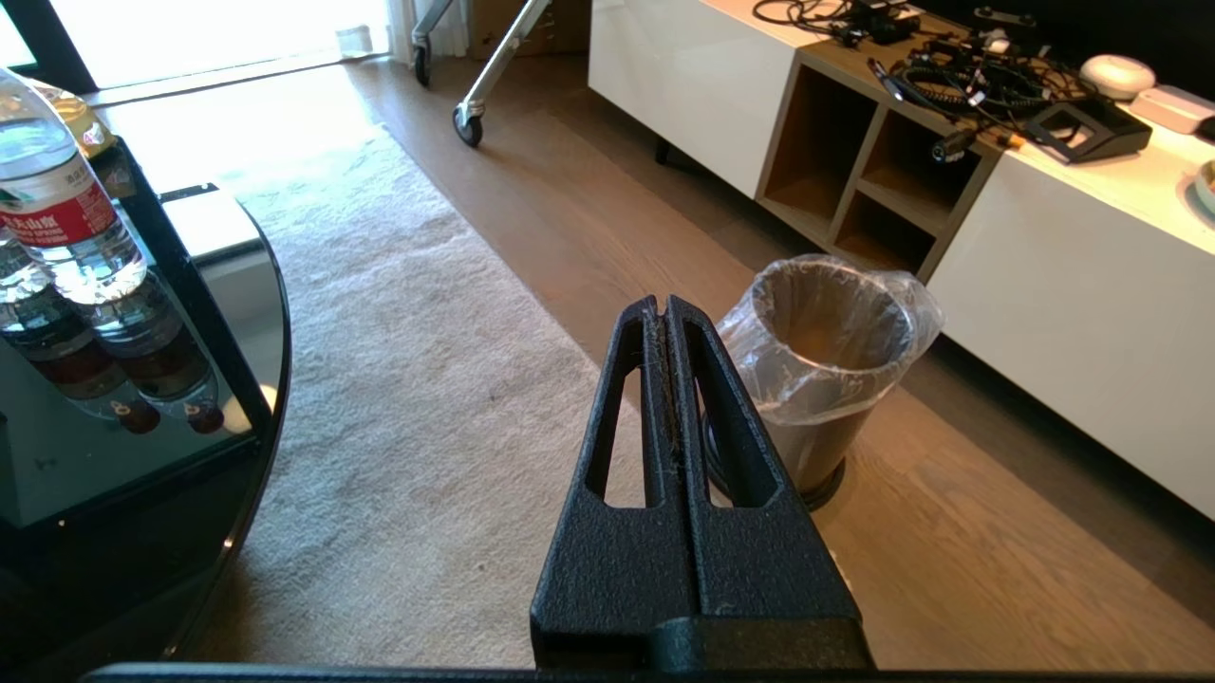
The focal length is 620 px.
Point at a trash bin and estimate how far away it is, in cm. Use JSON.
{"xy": [829, 328], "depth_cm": 84.5}
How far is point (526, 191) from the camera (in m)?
1.453
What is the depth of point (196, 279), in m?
0.534
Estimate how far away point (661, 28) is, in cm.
132.3
